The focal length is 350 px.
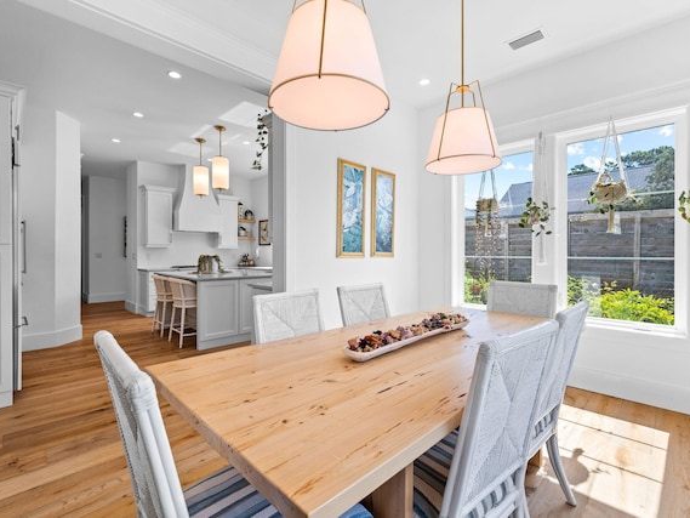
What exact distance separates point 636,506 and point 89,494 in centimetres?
252

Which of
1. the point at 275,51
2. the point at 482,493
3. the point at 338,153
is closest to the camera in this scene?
the point at 482,493

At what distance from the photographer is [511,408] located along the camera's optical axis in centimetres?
96

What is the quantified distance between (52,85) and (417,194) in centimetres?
397

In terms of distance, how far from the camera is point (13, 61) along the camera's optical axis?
307 cm

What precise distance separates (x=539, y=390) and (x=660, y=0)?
9.44 feet

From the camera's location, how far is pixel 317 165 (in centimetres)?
311

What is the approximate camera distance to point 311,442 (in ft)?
2.59

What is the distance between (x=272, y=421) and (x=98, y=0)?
95.9 inches

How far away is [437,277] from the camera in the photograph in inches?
157

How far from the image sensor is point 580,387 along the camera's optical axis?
116 inches

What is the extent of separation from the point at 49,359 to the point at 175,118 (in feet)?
10.1

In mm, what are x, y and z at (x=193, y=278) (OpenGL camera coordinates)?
(-1824, -232, -4239)

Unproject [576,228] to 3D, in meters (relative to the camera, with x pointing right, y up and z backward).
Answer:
(2.02, 0.27, -3.09)

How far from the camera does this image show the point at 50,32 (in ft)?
8.83

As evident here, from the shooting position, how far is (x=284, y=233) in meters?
2.89

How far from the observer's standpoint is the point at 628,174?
112 inches

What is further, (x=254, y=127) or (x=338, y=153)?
(x=254, y=127)

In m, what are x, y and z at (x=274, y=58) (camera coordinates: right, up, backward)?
(-0.56, 1.60, -2.82)

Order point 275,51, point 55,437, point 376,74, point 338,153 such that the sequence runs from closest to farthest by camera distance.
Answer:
1. point 376,74
2. point 55,437
3. point 275,51
4. point 338,153

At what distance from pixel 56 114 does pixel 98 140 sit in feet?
3.53

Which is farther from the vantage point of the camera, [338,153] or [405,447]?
[338,153]

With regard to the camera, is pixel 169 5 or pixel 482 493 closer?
pixel 482 493
